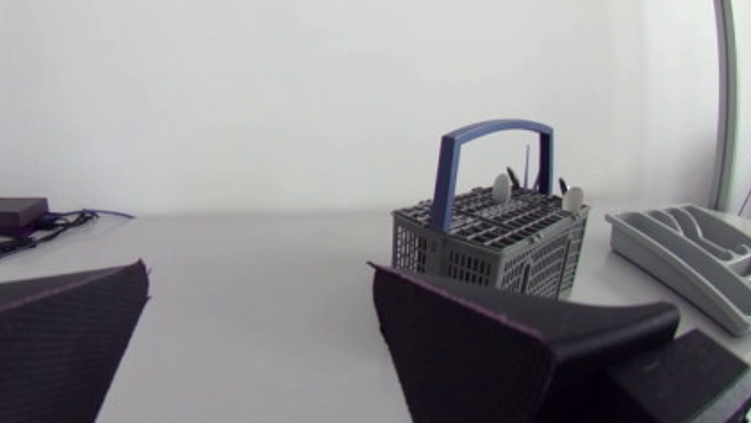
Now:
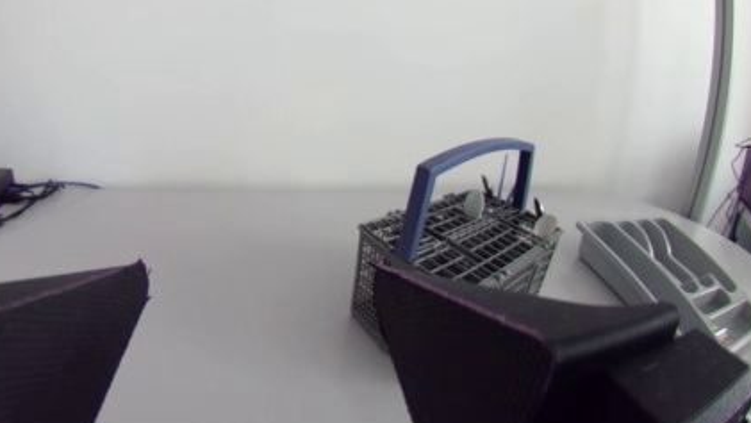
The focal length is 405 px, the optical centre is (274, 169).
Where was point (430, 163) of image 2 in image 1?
[454, 133]
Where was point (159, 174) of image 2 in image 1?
[193, 202]
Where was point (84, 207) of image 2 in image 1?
[118, 234]
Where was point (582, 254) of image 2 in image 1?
[614, 245]
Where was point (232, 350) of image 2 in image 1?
[270, 343]
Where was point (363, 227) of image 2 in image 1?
[396, 213]
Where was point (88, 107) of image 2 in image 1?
[122, 138]
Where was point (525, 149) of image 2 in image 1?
[544, 131]
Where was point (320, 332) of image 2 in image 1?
[359, 325]
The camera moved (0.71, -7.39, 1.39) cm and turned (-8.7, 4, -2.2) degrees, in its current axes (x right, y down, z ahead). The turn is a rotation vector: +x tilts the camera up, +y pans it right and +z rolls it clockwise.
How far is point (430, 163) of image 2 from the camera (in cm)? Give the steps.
In image 1: (454, 133)
Lens distortion: too large to triangulate
Depth ≈ 32.9 cm
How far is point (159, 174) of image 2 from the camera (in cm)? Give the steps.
In image 1: (193, 202)
Lens distortion: small
Corrected for the turn = (193, 202) rotated by (8.7, -4, 2.2) degrees = (163, 137)
Shift in y = 137 − 174 = -37 px
Pixels from centre = 137 − 169 = -32 px
Depth = (focal length × move down − pixels from centre × move ahead) / shift = (405 × (-7.39) − (-32) × 1.39) / (-37) = (-2992.95 − (-44.48)) / (-37) = -2948.47 / (-37) = 79.7 cm
